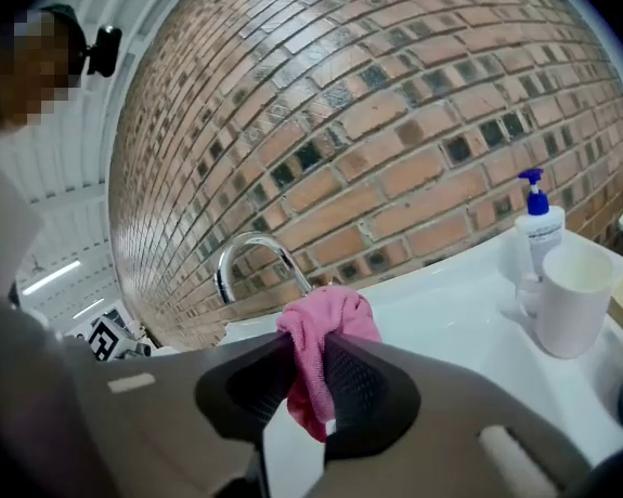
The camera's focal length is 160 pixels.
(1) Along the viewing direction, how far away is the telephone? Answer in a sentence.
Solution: I can't tell, because I don't see any telephone.
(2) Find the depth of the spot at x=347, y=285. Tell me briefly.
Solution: Looks like 35 cm.
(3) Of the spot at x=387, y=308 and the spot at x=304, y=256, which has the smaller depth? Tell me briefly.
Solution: Closer: the spot at x=387, y=308
